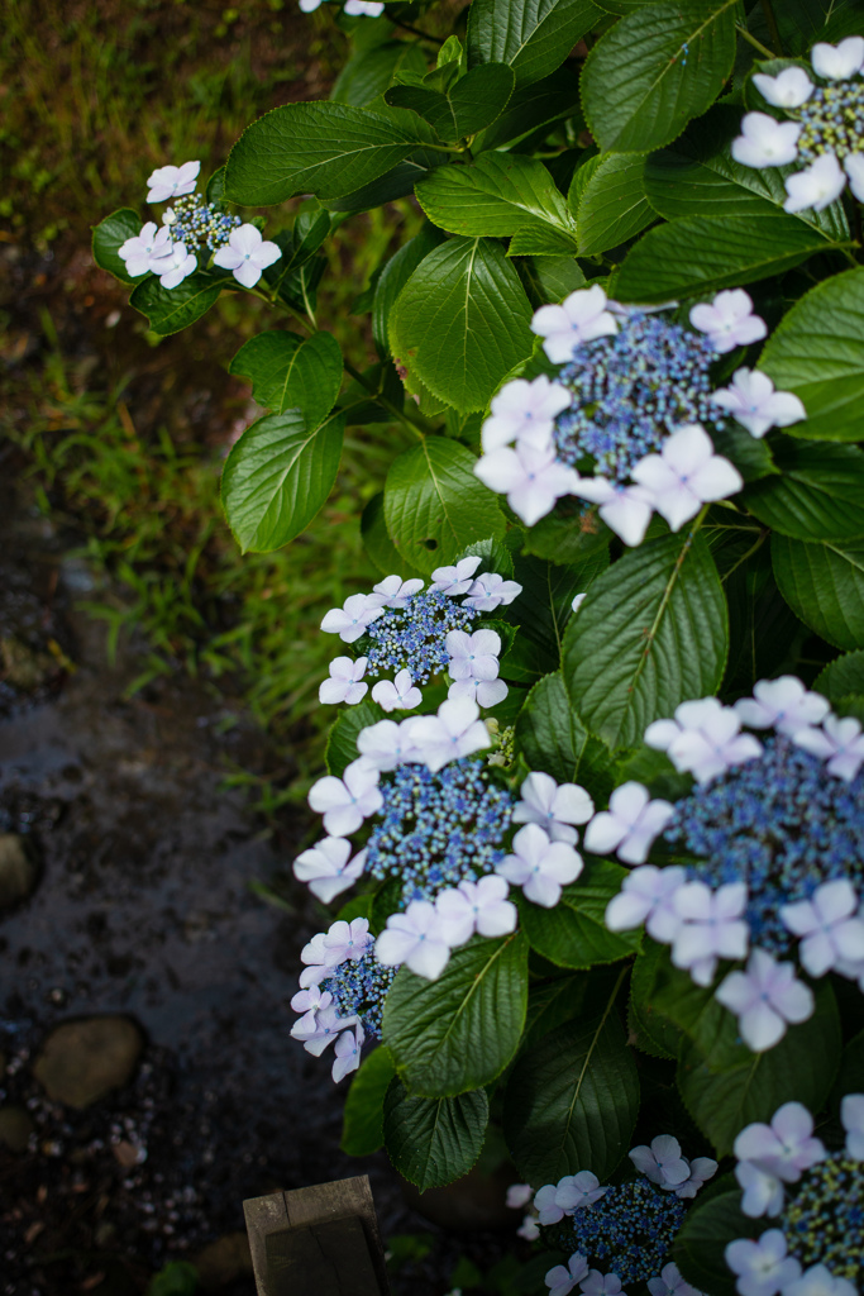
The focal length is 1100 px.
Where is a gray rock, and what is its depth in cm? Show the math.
Pixel: (89, 1059)
Endpoints: (41, 1084), (141, 1032)
Span in pixels = √((141 − 41)² + (1084 − 1032)²) = 113 px
Physical span ≈ 13.2 cm
Distance from the camera = focal length × physical span / span in pixels = 1100 × 13.2 / 113 = 128.5 cm
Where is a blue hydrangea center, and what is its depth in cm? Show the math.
Pixel: (634, 392)
Endpoints: (561, 460), (702, 333)
Span in pixels = √((702 − 561)² + (460 − 333)²) = 190 px
Physical span ≈ 8.7 cm
Distance from the camera = focal length × physical span / span in pixels = 1100 × 8.7 / 190 = 50.4 cm
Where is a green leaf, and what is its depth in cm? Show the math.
Pixel: (647, 638)
Endpoints: (597, 732), (701, 537)
Span in pixels = √((701 − 597)² + (732 − 537)²) = 221 px
Physical span ≈ 11.1 cm
Distance from the camera = focal length × physical span / span in pixels = 1100 × 11.1 / 221 = 55.2 cm
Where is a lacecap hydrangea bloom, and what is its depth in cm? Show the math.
Pixel: (630, 411)
Endpoints: (477, 473), (764, 336)
Span in pixels = √((764 − 477)² + (473 − 336)²) = 318 px
Physical span ≈ 14.7 cm
Distance from the camera = focal length × physical span / span in pixels = 1100 × 14.7 / 318 = 50.8 cm
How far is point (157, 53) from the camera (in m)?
1.830
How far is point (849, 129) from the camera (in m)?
0.545
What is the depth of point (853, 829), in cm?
46.9
